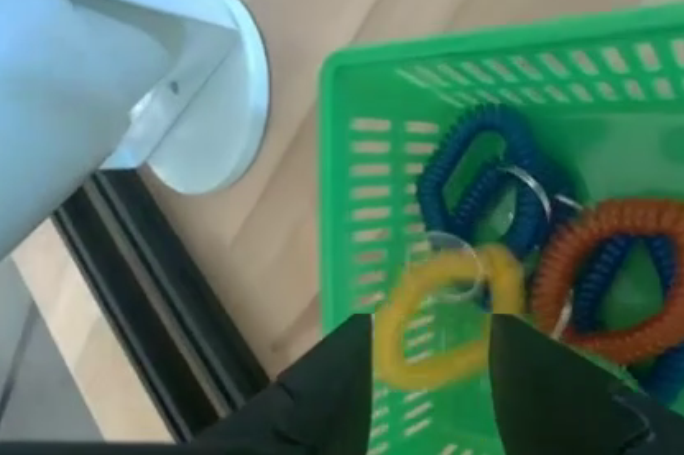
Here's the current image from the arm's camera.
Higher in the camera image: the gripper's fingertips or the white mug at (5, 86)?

the white mug at (5, 86)

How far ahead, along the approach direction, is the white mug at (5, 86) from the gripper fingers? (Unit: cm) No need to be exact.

7

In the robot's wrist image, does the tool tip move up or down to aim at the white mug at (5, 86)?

up

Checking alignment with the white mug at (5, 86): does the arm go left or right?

left

